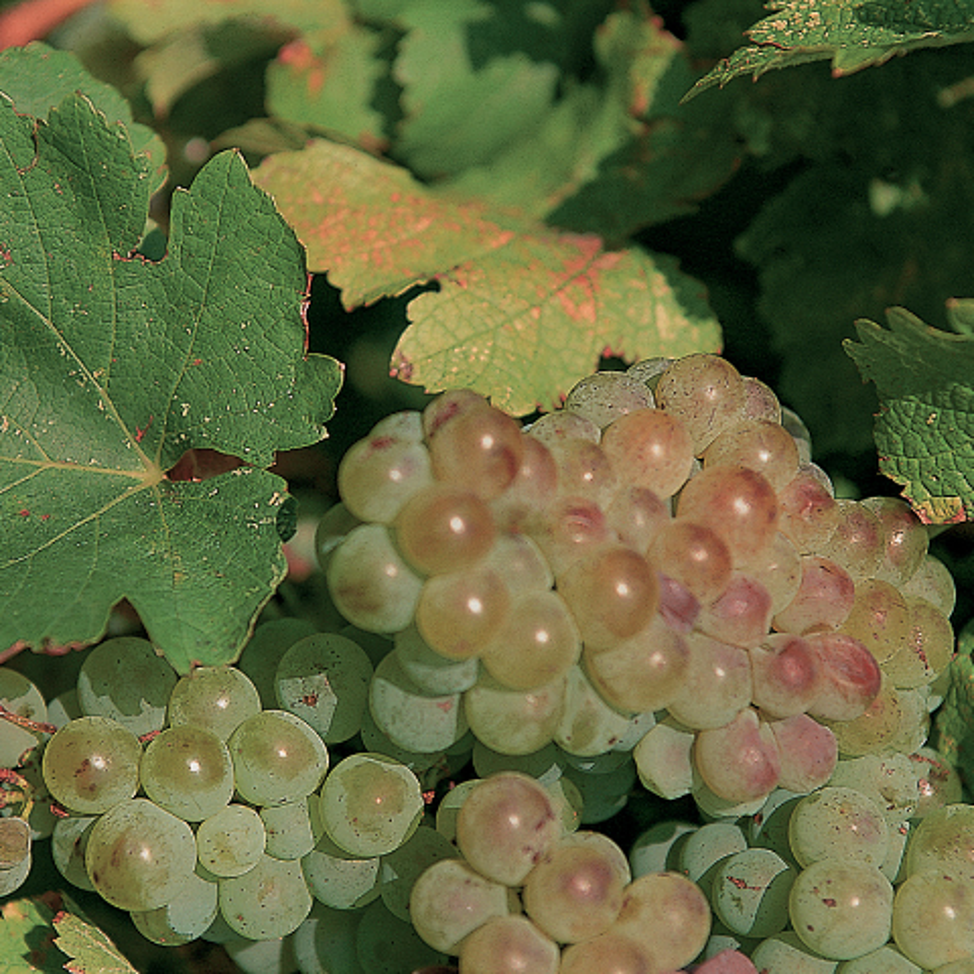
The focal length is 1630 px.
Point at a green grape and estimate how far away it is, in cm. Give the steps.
Position in the image: (141, 855)
Edge pixels: (90, 835), (189, 877)
Span in the image = sqrt((189 - 90)**2 + (877 - 835)**2) = 108 px
True span ~ 1.4 cm
Distance = focal length * true span / span in the image = 1630 * 1.4 / 108 = 21.1 cm
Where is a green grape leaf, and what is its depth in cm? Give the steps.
Position in the image: (481, 279)
Edge pixels: (254, 177), (713, 348)
Span in the image = sqrt((713 - 254)**2 + (348 - 177)**2) = 490 px
True span ~ 8.6 cm
Distance = focal length * true span / span in the image = 1630 * 8.6 / 490 = 28.6 cm
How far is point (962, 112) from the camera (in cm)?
28.6
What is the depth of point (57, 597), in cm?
22.3
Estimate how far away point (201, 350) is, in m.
0.241
